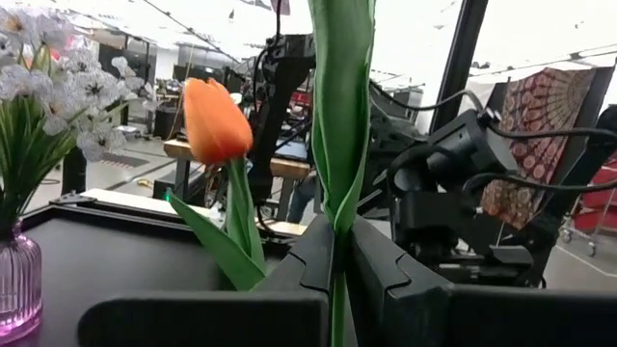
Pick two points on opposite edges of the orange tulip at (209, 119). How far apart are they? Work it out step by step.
Physical span ≈ 3.3 cm
Opposite edges: (185, 124), (241, 113)
Apparent span = √((241 − 185)² + (124 − 113)²) = 57 px
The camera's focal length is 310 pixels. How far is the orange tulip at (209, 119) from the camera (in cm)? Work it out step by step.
Distance from the camera = focal length × physical span / apparent span = 310 × 3.3 / 57 = 17.9 cm
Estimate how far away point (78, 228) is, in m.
0.58
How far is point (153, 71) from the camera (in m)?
5.26
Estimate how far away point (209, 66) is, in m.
5.34
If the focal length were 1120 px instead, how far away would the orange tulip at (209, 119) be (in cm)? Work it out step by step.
Distance from the camera = focal length × physical span / apparent span = 1120 × 3.3 / 57 = 64.8 cm
